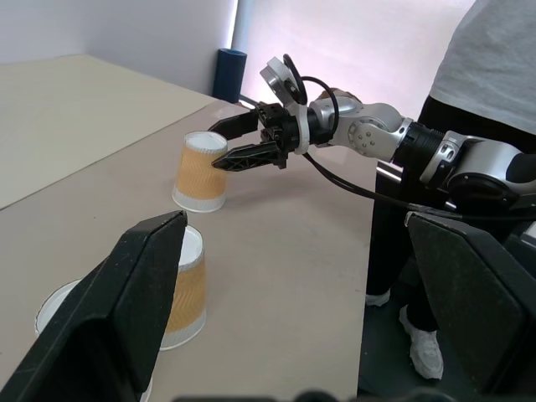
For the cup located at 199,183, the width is 2.4 inches.
